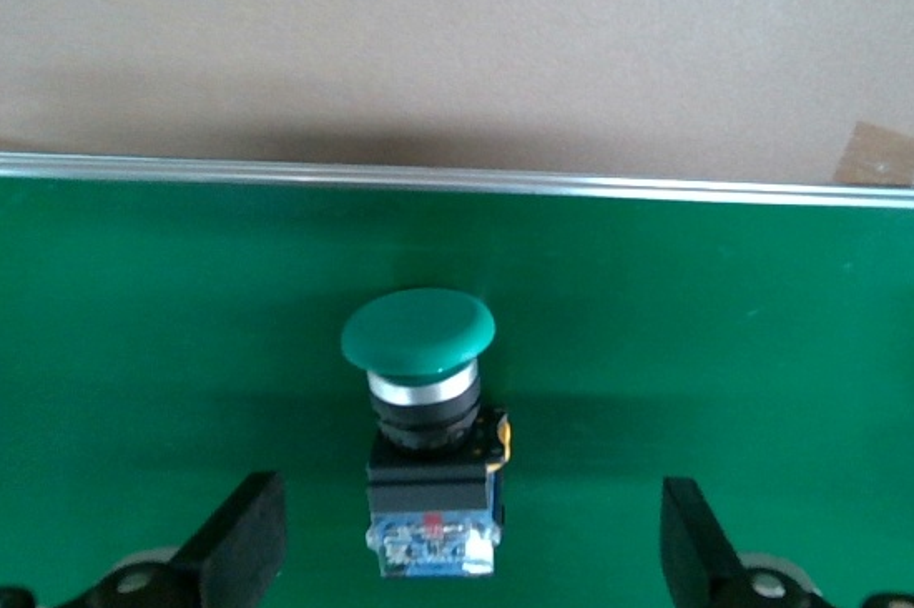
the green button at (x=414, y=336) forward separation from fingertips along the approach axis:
0.006 meters
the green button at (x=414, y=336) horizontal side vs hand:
Left
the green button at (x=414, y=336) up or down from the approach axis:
Up
